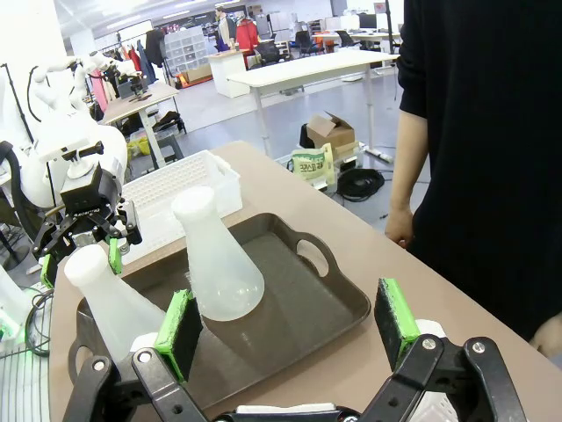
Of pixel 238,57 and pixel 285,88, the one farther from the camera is pixel 238,57.
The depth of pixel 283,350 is 14.6 in.
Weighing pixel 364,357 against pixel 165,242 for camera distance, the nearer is pixel 364,357.
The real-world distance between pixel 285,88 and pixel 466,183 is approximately 63.6 in.
